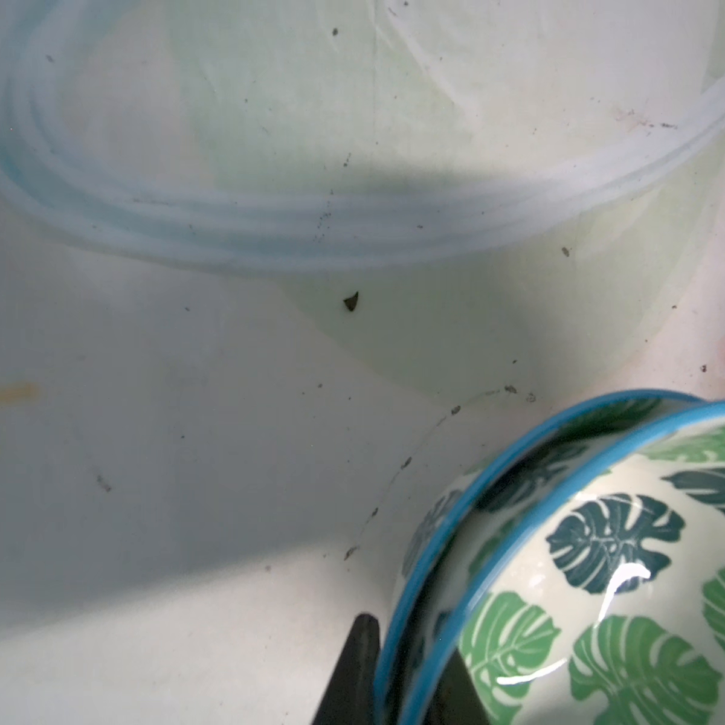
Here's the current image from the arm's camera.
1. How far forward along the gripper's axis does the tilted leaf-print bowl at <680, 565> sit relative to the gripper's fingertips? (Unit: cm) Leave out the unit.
2.1
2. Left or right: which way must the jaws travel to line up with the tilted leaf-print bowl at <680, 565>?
right
